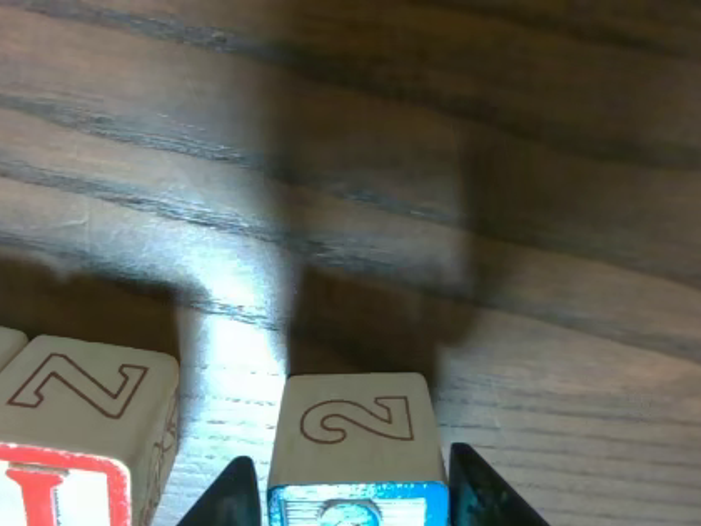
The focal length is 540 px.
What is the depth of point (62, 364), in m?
0.101
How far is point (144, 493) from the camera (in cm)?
9.6
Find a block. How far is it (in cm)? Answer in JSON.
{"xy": [356, 468], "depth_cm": 8.8}
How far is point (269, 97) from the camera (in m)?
0.088
